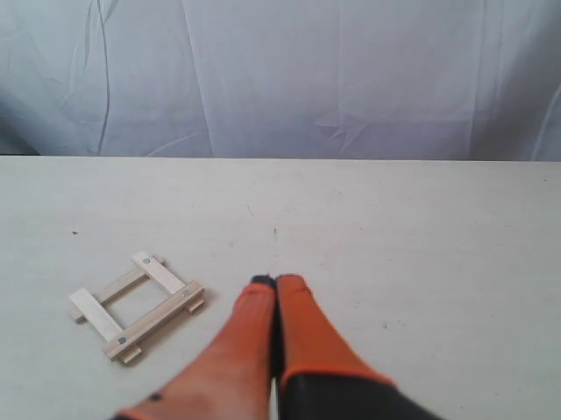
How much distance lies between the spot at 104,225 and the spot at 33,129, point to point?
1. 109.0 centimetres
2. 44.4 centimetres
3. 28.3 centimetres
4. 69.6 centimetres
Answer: 2.
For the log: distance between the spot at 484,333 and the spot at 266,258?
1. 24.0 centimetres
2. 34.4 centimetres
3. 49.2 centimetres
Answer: 1.
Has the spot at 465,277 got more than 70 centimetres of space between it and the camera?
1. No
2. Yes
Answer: 1.
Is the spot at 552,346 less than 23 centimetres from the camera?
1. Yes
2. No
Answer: 2.
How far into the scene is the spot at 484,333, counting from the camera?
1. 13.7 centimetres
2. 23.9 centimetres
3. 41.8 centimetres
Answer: 3.
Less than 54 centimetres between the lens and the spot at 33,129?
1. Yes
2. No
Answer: 2.
